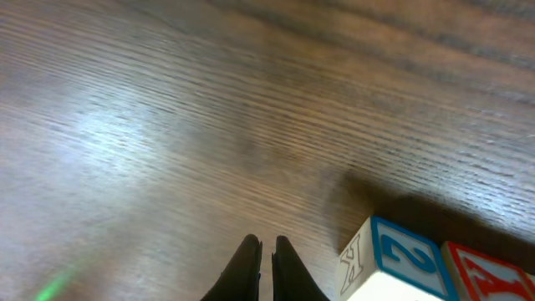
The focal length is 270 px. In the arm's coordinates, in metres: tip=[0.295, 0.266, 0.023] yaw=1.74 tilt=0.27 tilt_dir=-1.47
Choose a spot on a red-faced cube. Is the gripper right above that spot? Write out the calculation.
Red-faced cube: at (489, 279)
Where the gripper would land: (282, 202)
Offset right in the image ≈ 0.077 m
Offset up in the image ≈ -0.009 m
Image right, in the arm's axes = (cos(yaw), sin(yaw)) = (cos(1.74), sin(1.74)) = (-0.168, 0.986)
Image up, in the arm's axes = (-sin(yaw), cos(yaw)) = (-0.986, -0.168)
Move = offset right × image right + offset up × image up = 0.077 × (-0.168, 0.986) + (-0.009) × (-0.986, -0.168) = (-0.004, 0.077) m
Target = tip + move = (0.295, 0.266) + (-0.004, 0.077) = (0.291, 0.343) m
Length of the move = √((-0.004)² + 0.077²) = 0.077 m
Lined up (within 0.02 m)? 0.077 ≥ 0.02, so no
